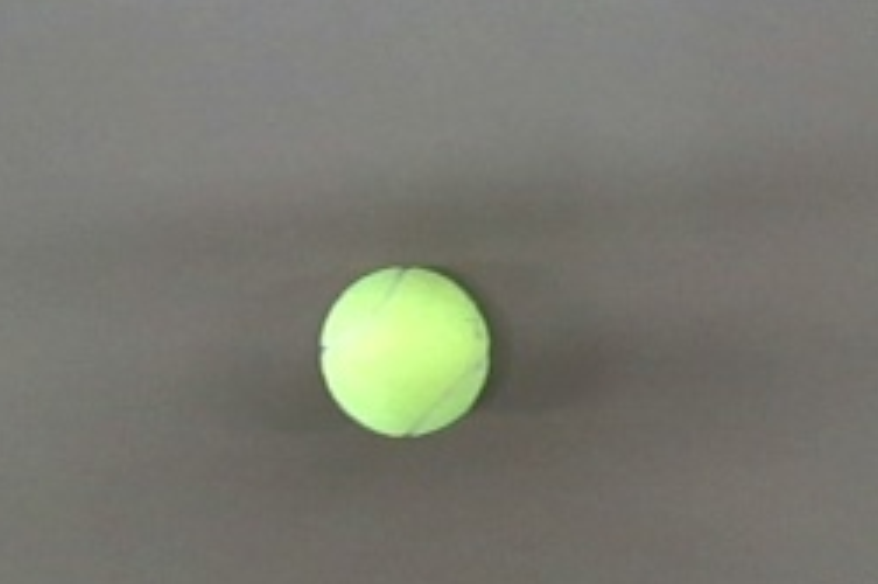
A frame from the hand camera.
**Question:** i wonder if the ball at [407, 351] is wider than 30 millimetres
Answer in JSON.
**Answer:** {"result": true}

